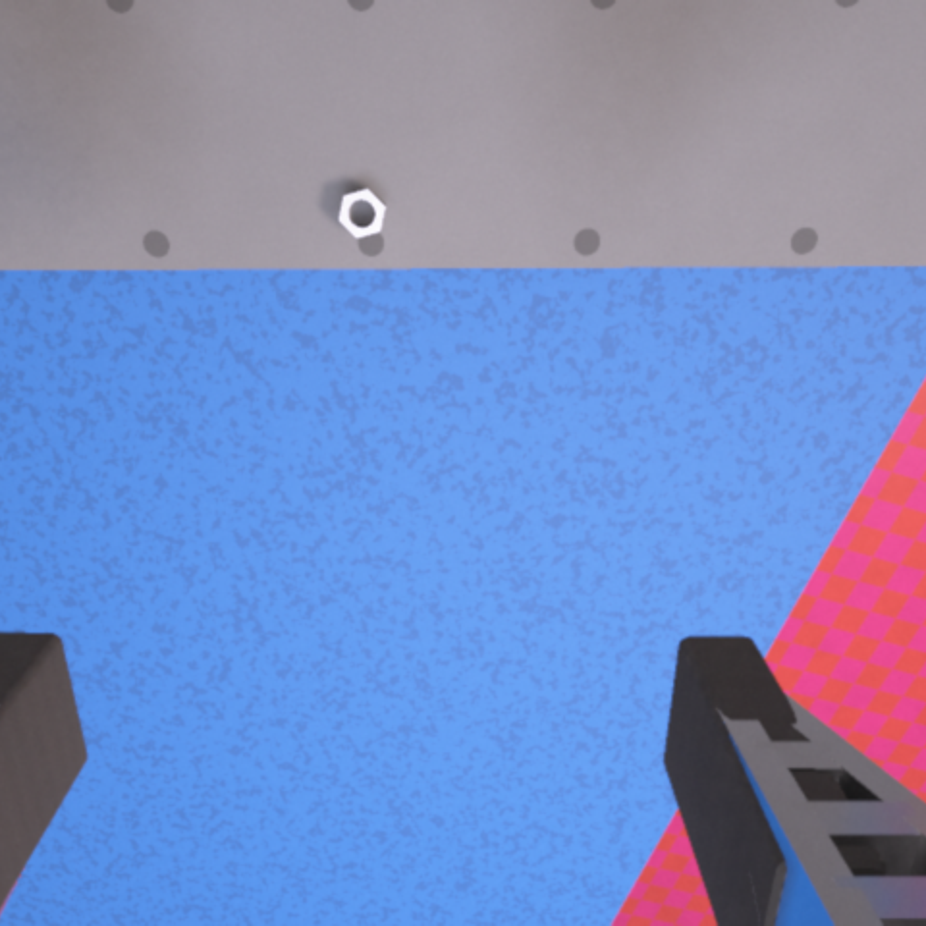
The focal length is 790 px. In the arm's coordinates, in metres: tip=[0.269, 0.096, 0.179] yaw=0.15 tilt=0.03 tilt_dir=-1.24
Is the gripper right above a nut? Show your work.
Nut: at (352, 222)
Going straight down, the gripper lands at: (413, 381)
Gap right in the picture ~ -0.013 m
Gap up in the picture ~ 0.040 m
Picture right, in the arm's axes = (cos(yaw), sin(yaw)) = (cos(0.15), sin(0.15)) = (0.989, 0.149)
Picture up, in the arm's axes = (-sin(yaw), cos(yaw)) = (-0.149, 0.989)
Move = gap right * picture right + gap up * picture up = -0.013 * (0.989, 0.149) + 0.040 * (-0.149, 0.989) = (-0.019, 0.038) m
New position = tip + move = (0.269, 0.096) + (-0.019, 0.038) = (0.250, 0.134) m
Distance to move = sqrt((-0.019)**2 + 0.038**2) = 0.042 m
Lined up (within 0.02 m)? 0.042 >= 0.02, so no
